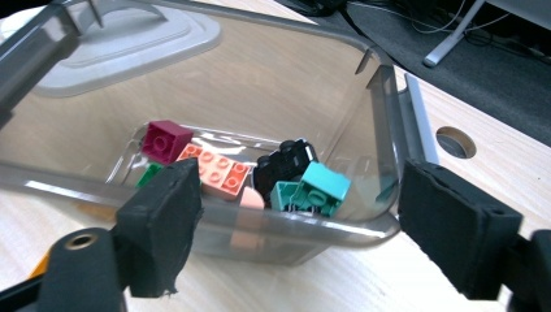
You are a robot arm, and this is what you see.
In this photo, does the teal brick @ (319, 189) lie less than 10 cm from the point the shot was taken from?

No

Is the point at (494, 72) farther from the camera than the point at (456, 267), or is it the other way around? Tell me briefly.

The point at (494, 72) is further.

In this picture, how far from the camera is the point at (494, 206)? Tell me briefly.

It's about 6.6 cm away.

What's the camera depth reading for the point at (313, 139)? Tell me briefly.

Estimated at 30.0 cm.

Is the point at (177, 254) more distant from the camera than 4 cm?

Yes

